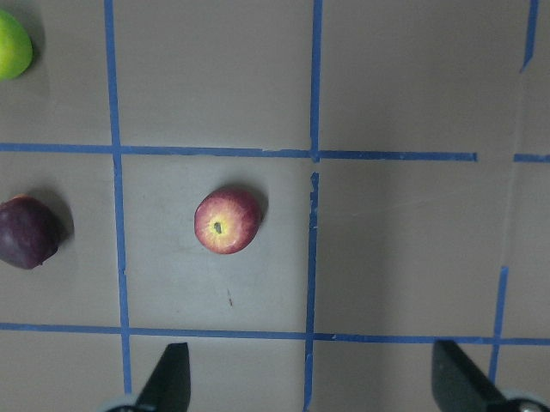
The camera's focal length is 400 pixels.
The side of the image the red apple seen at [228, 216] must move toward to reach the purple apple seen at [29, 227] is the left.
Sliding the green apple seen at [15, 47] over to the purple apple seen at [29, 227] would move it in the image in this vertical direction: down.
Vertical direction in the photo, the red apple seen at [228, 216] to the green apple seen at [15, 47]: up.
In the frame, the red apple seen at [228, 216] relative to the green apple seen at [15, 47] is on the right.
